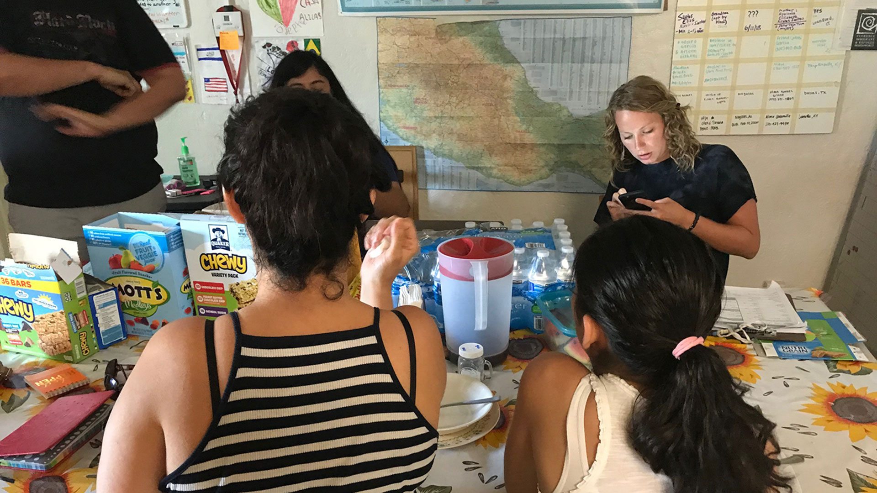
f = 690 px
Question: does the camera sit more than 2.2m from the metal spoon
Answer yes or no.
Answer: No.

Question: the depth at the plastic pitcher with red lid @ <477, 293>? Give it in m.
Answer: 1.31m.

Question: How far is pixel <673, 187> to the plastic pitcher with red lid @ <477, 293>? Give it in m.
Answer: 0.99m.

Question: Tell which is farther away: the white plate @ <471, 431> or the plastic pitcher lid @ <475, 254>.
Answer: The plastic pitcher lid.

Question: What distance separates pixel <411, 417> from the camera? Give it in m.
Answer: 1.02m.

